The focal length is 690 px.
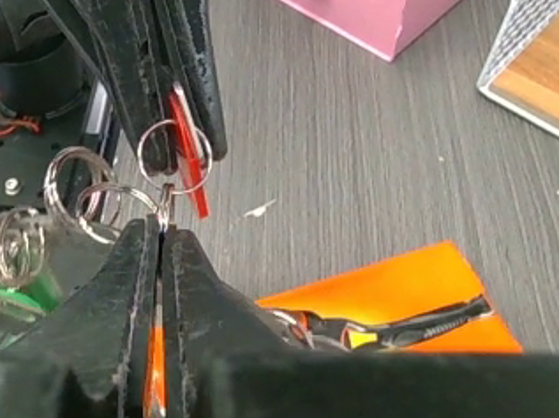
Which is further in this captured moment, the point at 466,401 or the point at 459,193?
the point at 459,193

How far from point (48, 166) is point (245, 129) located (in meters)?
0.136

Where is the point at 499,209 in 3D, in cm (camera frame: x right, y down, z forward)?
(13.2, -0.1, 44.7)

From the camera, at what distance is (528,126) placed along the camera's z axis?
48.6 cm

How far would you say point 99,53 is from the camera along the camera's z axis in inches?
6.01

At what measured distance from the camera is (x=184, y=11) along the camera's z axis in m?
0.145

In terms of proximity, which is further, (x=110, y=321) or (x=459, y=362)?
(x=110, y=321)

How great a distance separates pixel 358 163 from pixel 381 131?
0.032 m

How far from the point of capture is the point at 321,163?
0.462 metres

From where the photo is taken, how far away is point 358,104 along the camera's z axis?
491 millimetres

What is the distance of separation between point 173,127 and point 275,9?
41.2cm

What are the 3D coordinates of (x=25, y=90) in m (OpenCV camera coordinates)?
(-0.165, -0.077, 0.428)

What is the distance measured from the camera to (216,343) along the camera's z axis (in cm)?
8.4

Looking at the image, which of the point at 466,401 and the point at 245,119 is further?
the point at 245,119

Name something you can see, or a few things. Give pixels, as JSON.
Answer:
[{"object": "keyring", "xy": [89, 191]}, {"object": "green key", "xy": [22, 300]}]

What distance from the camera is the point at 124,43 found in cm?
14.4

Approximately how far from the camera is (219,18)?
0.541 meters

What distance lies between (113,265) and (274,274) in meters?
0.303
